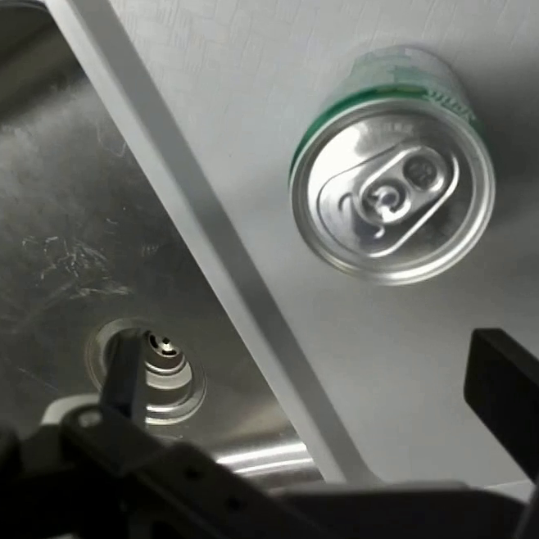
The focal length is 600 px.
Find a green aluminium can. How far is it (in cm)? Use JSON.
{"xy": [391, 183], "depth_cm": 16.3}
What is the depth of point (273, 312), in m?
0.309
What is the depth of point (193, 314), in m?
0.504
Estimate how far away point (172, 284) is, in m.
0.493
